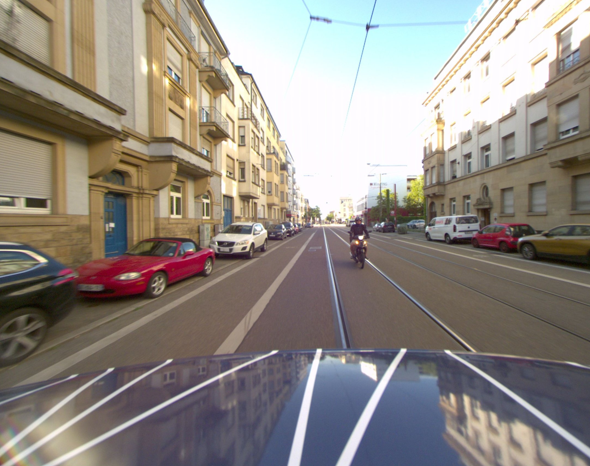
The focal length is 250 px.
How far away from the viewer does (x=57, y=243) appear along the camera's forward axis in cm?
749

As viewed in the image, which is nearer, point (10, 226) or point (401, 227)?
point (10, 226)

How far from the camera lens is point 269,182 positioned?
3379cm

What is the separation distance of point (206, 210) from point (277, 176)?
19.9 m

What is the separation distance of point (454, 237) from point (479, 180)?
6.79 metres

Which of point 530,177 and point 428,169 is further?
point 428,169

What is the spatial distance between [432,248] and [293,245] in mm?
9468

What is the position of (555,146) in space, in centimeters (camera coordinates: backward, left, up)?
(-1093, -1297, 428)

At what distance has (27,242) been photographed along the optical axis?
22.4 ft

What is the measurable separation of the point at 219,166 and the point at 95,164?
10660 mm

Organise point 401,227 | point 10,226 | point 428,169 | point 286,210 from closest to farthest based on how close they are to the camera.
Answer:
point 10,226
point 428,169
point 401,227
point 286,210

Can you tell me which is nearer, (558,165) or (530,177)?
(558,165)

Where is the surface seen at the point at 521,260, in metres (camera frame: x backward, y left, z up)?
(-9.97, -9.92, -1.19)

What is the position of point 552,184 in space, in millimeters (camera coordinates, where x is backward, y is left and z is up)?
(-12057, -14034, 2626)

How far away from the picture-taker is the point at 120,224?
1065 cm

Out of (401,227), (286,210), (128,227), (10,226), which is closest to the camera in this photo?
(10,226)

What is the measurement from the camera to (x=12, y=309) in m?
3.33

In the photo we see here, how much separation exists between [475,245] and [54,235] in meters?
18.1

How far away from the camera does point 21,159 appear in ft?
22.5

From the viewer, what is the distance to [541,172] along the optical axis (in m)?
12.7

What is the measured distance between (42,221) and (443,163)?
2803 centimetres

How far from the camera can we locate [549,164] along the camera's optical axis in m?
11.6

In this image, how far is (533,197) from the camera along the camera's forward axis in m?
13.6
